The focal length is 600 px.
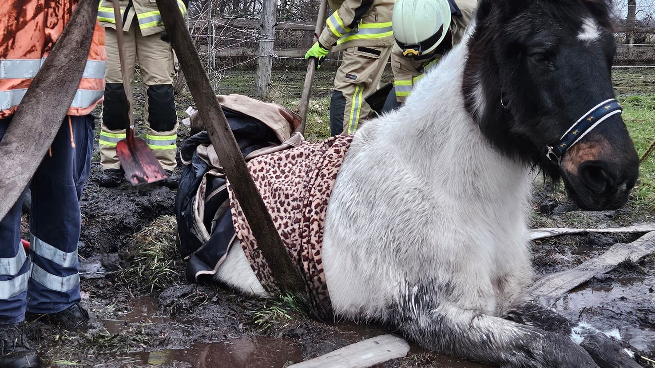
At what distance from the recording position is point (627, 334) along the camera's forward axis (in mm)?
3218

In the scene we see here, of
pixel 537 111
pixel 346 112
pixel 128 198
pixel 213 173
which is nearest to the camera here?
pixel 537 111

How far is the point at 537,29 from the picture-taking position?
250cm

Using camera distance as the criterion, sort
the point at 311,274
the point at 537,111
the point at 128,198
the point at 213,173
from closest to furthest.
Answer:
the point at 537,111, the point at 311,274, the point at 213,173, the point at 128,198

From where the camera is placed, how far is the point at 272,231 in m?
3.13

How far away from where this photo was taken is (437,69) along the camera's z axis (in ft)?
10.3

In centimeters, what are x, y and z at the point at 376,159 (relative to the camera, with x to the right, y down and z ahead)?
(25, -13, 315)

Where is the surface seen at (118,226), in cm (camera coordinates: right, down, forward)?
(-162, 33, 457)

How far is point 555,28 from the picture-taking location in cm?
249

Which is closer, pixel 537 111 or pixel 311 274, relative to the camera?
pixel 537 111

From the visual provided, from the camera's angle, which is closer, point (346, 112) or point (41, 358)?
point (41, 358)

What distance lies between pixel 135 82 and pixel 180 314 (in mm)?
8380

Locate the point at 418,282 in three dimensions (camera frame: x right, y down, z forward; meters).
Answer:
(0.43, 0.47, 2.88)

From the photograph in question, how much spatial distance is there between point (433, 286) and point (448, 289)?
0.07m

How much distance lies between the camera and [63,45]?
245 cm

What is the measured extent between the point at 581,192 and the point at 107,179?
4399mm

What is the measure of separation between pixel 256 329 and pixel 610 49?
2110mm

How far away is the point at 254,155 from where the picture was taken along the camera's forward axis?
150 inches

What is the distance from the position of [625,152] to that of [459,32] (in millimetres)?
3057

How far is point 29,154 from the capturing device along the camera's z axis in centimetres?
241

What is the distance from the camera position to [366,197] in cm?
308

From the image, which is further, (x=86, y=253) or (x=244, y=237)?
(x=86, y=253)

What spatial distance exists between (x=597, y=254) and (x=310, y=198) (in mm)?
2423
